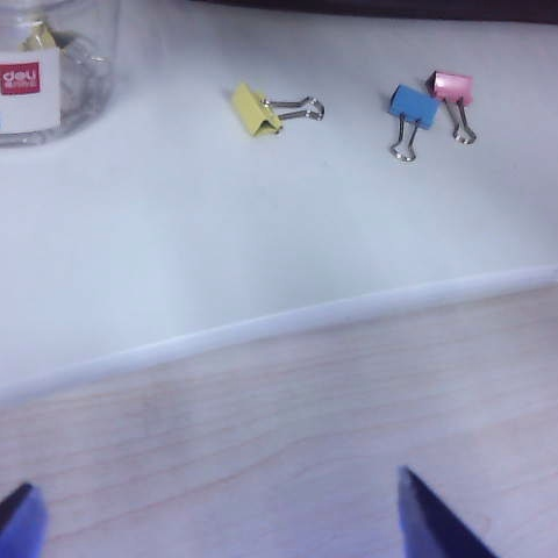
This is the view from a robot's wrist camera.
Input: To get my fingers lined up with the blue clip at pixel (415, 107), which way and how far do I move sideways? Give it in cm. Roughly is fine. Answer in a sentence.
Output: Seen from the wrist camera, the blue clip at pixel (415, 107) is offset from the fingertips by 9 cm right.
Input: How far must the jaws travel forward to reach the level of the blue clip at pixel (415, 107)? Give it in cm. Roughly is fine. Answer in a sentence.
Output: Moving straight along its axis, the tool tip reaches the level of the blue clip at pixel (415, 107) after 24 cm.
